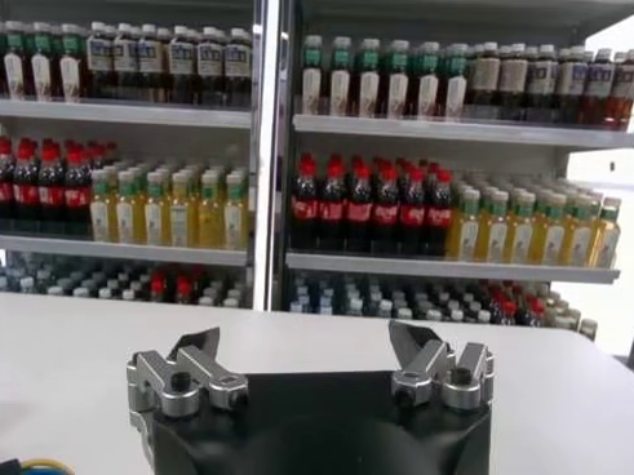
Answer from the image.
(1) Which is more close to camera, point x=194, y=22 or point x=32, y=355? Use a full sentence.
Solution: Depth-wise, of point x=194, y=22 and point x=32, y=355, the nearer is point x=32, y=355.
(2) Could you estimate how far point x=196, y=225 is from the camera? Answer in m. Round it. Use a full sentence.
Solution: From the lens, point x=196, y=225 is about 1.15 m away.
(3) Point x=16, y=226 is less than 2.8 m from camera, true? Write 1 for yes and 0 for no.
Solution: 1
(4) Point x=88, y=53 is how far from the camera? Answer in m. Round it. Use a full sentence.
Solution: The estimated depth of point x=88, y=53 from the camera is 1.05 m.
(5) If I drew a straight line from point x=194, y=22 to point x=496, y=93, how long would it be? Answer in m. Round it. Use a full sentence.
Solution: distance from point x=194, y=22 to point x=496, y=93 is roughly 0.91 m
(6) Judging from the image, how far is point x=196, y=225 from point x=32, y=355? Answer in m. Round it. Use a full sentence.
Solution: distance from point x=196, y=225 to point x=32, y=355 is roughly 0.71 m
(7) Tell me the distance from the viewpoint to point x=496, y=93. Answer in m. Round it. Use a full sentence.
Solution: Looking through the camera, point x=496, y=93 is about 1.11 m away.
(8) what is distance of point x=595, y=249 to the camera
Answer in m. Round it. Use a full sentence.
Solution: From where the picture was taken, point x=595, y=249 is about 1.15 m away.
